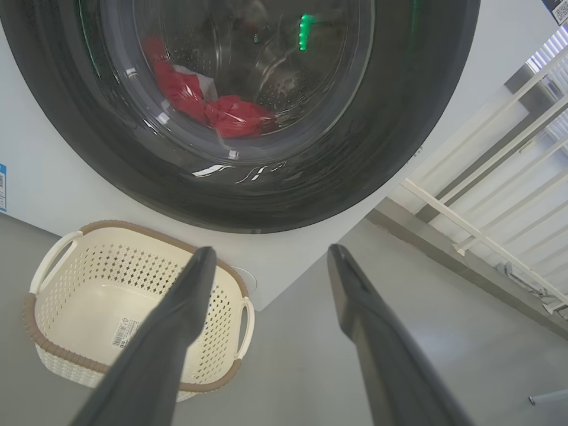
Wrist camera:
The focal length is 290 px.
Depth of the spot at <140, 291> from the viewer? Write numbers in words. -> Fifty-four centimetres
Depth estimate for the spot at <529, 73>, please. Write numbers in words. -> One hundred twenty-five centimetres
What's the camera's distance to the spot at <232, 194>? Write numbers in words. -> Forty centimetres
